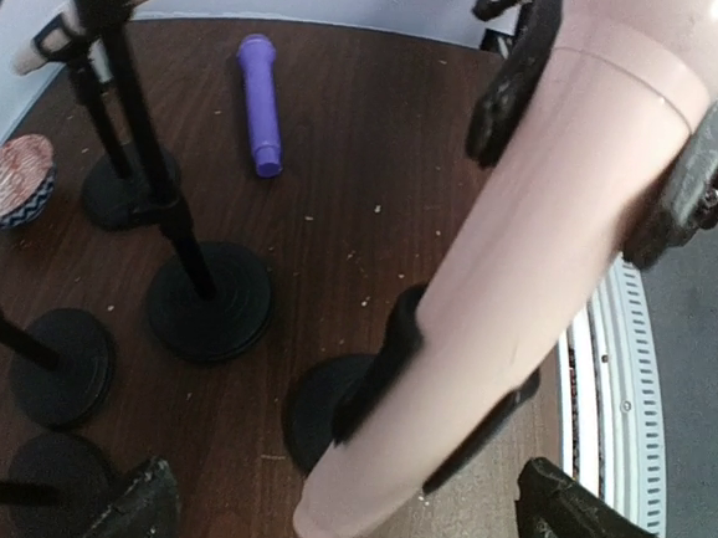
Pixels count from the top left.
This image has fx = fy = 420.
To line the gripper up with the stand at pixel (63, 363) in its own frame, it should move 24 centimeters to the left and 10 centimeters down.
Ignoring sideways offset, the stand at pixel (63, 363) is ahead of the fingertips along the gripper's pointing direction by 17 centimeters.
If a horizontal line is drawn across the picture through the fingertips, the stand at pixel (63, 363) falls above it.
